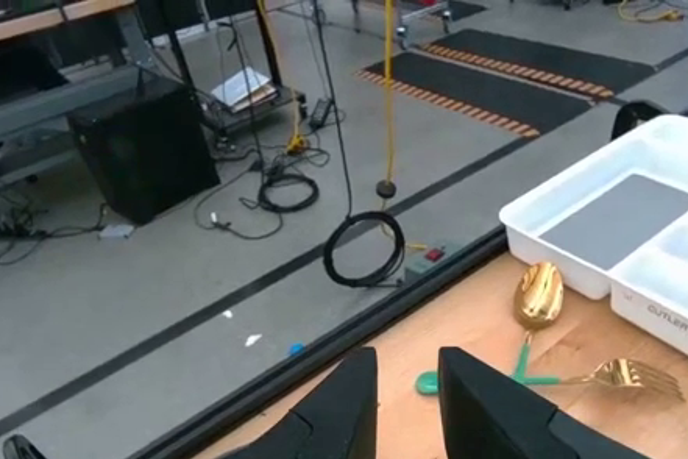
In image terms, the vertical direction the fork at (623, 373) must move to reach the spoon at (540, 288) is up.
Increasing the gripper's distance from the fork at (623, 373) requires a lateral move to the left.
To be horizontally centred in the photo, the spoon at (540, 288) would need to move left.
